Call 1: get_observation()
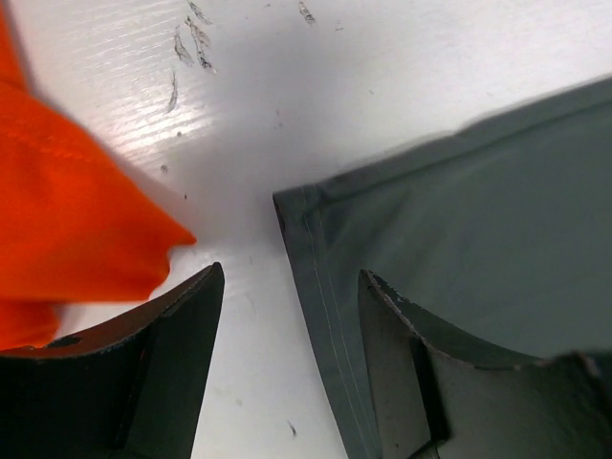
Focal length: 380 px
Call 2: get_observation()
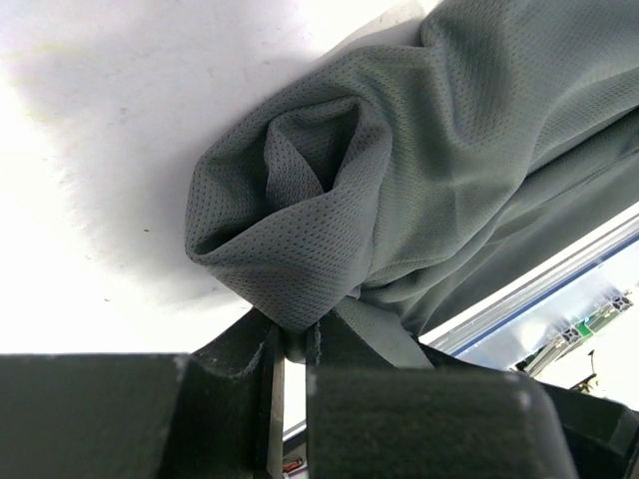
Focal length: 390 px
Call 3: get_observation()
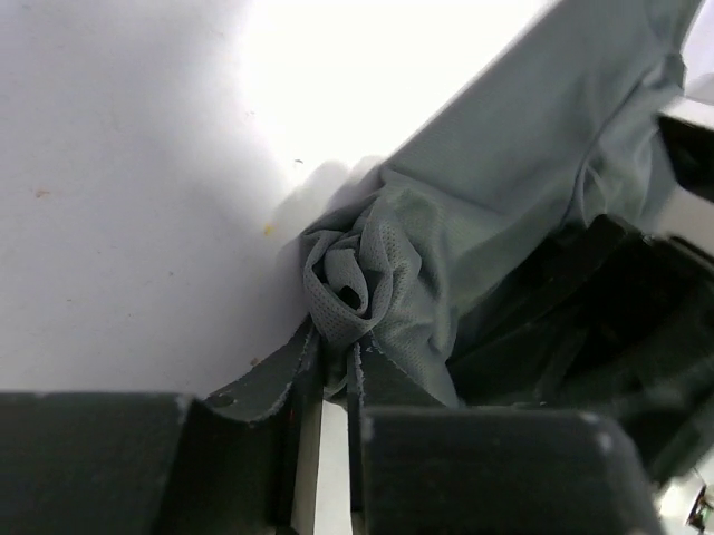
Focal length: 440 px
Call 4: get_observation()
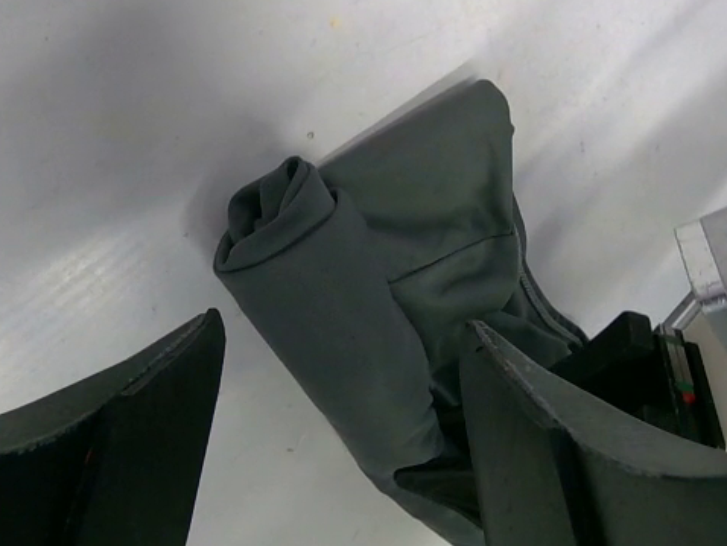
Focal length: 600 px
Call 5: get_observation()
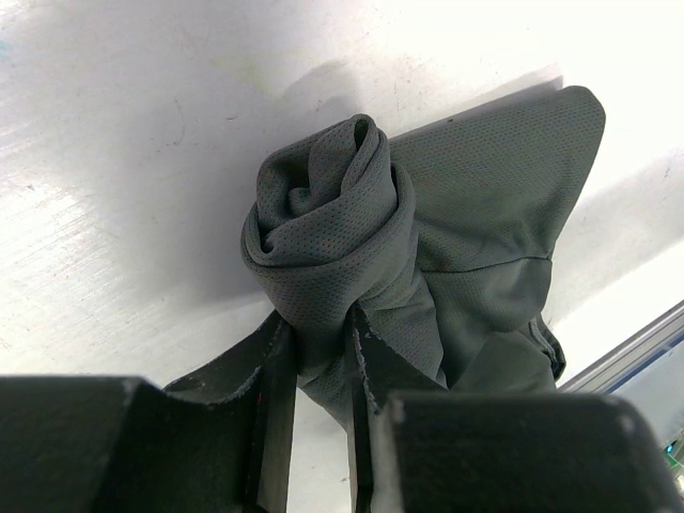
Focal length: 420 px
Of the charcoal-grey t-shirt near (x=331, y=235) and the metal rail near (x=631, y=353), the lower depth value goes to the charcoal-grey t-shirt.
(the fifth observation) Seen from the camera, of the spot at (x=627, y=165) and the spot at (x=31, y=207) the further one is the spot at (x=627, y=165).
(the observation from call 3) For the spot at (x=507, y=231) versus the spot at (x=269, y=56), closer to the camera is the spot at (x=269, y=56).
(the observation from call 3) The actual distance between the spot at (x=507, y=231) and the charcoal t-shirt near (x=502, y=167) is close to 28 millimetres.
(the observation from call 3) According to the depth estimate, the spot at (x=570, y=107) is 207 millimetres from the camera.
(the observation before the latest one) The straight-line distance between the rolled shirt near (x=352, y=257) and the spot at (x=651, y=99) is 241 millimetres.
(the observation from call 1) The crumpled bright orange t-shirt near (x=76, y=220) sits 135 millimetres from the camera.
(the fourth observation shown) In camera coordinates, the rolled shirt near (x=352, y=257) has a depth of 217 millimetres.
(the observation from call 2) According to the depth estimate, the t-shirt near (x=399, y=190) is 126 millimetres from the camera.
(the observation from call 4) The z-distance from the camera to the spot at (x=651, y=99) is 349 millimetres.
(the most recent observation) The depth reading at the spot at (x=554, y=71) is 158 millimetres.
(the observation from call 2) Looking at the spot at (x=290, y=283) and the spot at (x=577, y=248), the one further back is the spot at (x=577, y=248).
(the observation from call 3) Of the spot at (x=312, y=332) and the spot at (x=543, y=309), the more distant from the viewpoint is the spot at (x=543, y=309).
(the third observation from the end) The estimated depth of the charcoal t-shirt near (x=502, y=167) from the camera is 189 millimetres.
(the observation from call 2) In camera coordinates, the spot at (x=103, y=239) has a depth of 99 millimetres.
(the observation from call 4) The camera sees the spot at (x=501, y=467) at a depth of 108 millimetres.
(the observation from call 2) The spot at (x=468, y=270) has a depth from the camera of 226 millimetres.
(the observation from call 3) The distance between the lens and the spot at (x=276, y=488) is 66 millimetres.
